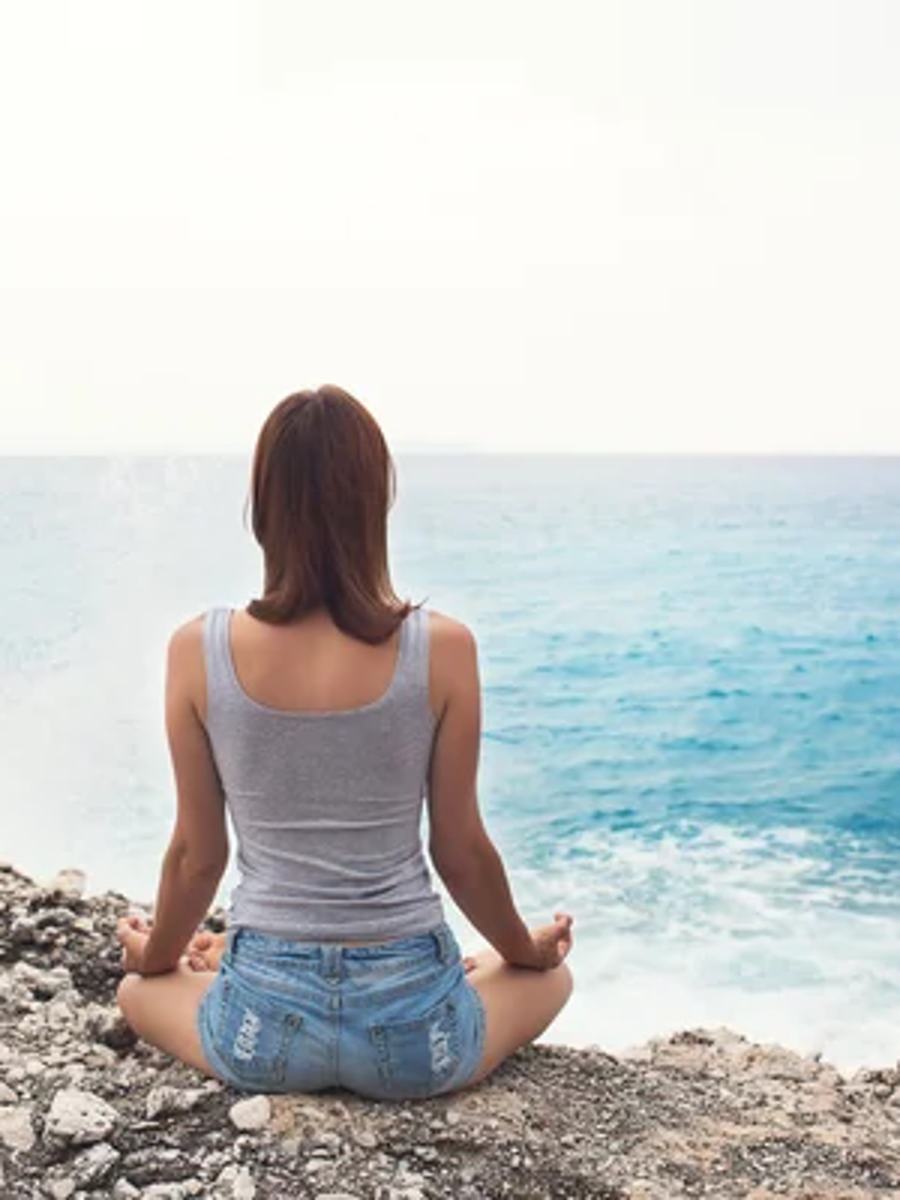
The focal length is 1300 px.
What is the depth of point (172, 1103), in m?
3.205
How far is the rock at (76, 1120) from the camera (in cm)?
312.9
